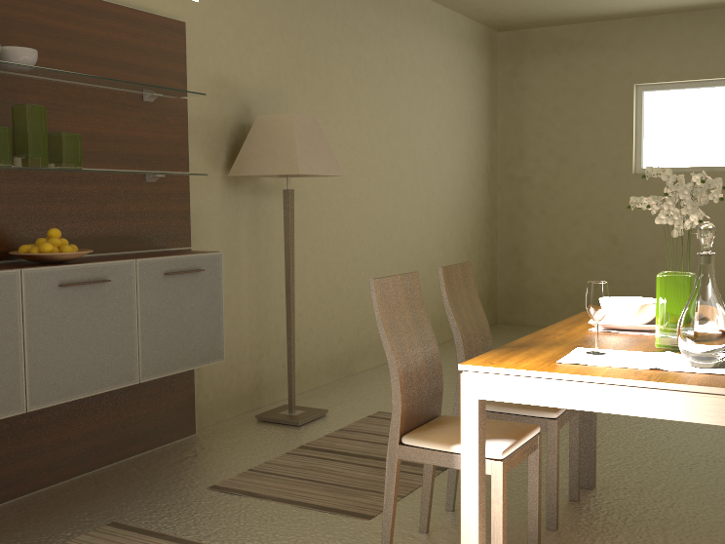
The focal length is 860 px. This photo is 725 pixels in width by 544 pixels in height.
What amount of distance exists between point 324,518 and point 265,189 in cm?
244

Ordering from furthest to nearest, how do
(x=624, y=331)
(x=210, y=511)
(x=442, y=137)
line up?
(x=442, y=137), (x=210, y=511), (x=624, y=331)

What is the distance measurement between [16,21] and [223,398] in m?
2.37

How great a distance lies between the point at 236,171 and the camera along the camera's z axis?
4954 millimetres

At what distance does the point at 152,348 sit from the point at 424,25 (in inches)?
170

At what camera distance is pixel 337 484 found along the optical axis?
3.95 metres

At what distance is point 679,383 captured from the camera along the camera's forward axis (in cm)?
232

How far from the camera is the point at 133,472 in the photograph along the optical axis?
4.18m

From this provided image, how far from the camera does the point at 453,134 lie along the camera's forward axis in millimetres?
7865

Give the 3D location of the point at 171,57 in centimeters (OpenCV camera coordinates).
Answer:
(-101, -113, 457)

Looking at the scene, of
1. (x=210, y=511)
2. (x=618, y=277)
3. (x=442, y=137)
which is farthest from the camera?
(x=618, y=277)

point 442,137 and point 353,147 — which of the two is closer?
point 353,147

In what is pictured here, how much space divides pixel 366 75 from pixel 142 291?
3.11 metres

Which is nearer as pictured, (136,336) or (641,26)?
(136,336)

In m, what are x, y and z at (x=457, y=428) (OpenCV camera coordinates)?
(0.34, 0.55, 3.04)

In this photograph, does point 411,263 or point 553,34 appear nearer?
point 411,263

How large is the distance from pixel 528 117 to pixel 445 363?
10.1ft

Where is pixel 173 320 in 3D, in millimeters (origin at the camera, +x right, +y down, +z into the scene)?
(-901, 230, 4155)

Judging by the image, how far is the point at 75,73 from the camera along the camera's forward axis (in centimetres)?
370

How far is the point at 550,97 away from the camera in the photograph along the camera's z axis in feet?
28.0

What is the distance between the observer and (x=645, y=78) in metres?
8.07

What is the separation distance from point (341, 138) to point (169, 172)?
6.09ft

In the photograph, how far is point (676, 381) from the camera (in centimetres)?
234
